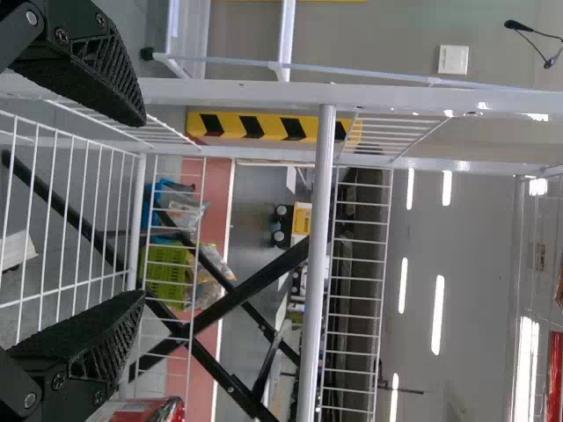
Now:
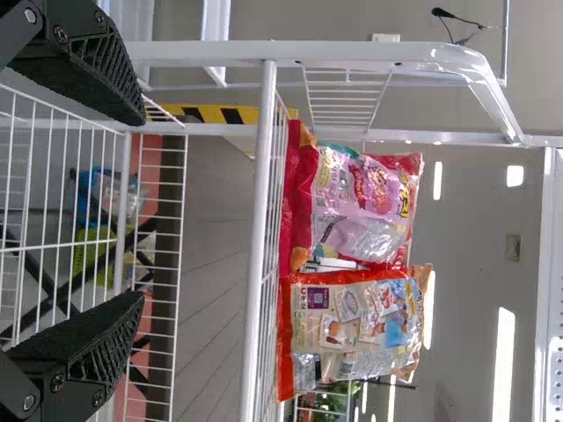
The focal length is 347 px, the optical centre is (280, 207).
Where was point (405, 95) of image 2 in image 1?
hidden
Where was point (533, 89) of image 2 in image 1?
hidden
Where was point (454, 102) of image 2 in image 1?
hidden
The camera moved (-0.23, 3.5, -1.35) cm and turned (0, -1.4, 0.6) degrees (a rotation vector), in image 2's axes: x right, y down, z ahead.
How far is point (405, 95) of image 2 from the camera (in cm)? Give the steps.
Match in image 1: hidden, so can't triangulate
Depth by eye ≈ 149.2 cm
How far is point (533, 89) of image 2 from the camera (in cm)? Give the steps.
Match in image 1: hidden, so can't triangulate
Depth by eye ≈ 140.4 cm
